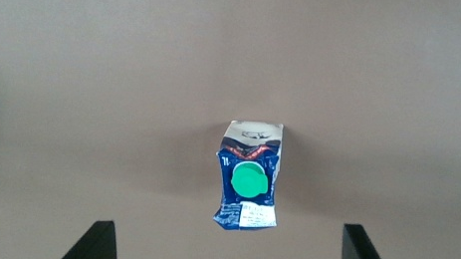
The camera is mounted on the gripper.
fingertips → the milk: 0.213 m
